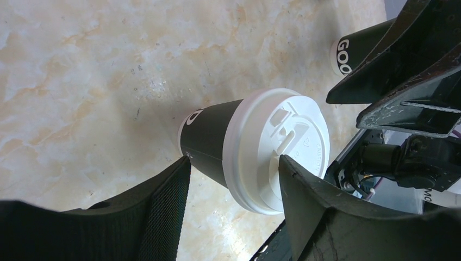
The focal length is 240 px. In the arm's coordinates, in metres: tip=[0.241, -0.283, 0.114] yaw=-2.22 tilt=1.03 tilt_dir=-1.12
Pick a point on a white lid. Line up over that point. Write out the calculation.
White lid: pixel (277, 124)
Going straight down, the gripper lands at: (234, 161)
Offset right in the image ≈ 0.017 m
Offset up in the image ≈ 0.023 m
Image right, in the arm's axes = (cos(yaw), sin(yaw)) = (cos(-2.22), sin(-2.22)) = (-0.605, -0.797)
Image up, in the arm's axes = (-sin(yaw), cos(yaw)) = (0.797, -0.605)
Move = offset right × image right + offset up × image up = 0.017 × (-0.605, -0.797) + 0.023 × (0.797, -0.605) = (0.008, -0.027) m
Target = tip + move = (0.241, -0.283) + (0.008, -0.027) = (0.249, -0.310) m
Length of the move = √(0.008² + (-0.027)²) = 0.028 m
Lined up to begin with (within 0.02 m)? 0.028 ≥ 0.02, so no
